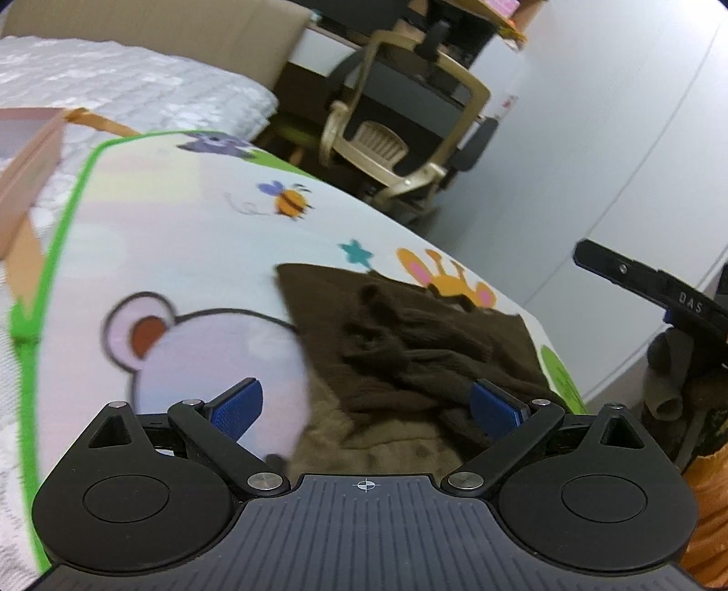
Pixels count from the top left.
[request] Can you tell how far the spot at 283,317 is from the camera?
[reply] 11 inches
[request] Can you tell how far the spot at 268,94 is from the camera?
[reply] 37 inches
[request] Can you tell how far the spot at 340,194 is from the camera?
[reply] 19 inches
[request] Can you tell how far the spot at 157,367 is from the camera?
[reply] 7 inches
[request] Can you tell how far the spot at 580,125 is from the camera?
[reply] 37 inches
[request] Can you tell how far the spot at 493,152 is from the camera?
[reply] 53 inches
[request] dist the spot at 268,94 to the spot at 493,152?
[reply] 38 inches
